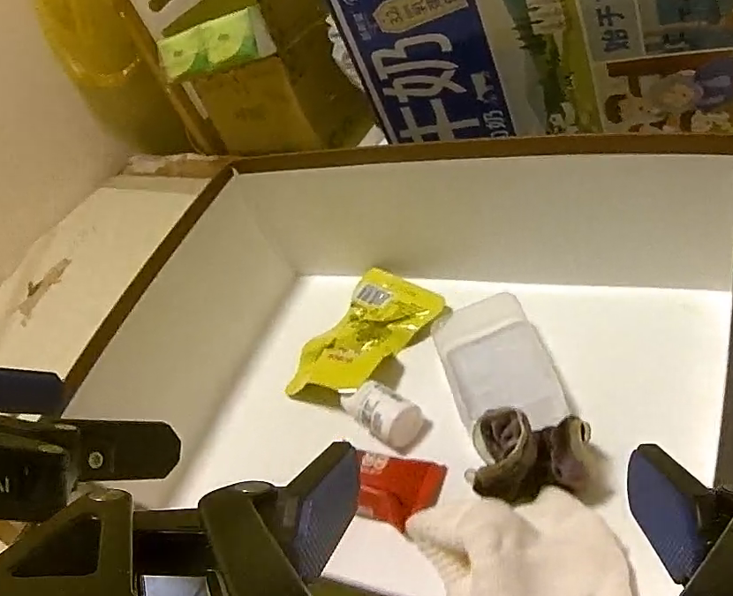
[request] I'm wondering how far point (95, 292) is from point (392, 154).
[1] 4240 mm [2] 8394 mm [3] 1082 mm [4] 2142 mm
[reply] 3
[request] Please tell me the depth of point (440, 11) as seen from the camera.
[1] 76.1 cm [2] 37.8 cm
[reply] 2
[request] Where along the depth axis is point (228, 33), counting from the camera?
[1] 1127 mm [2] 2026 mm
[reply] 1
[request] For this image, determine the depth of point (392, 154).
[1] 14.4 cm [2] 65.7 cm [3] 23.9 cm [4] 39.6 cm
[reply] 4
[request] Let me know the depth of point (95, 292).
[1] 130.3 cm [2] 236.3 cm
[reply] 1
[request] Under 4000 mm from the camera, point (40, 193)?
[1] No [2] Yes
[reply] 2
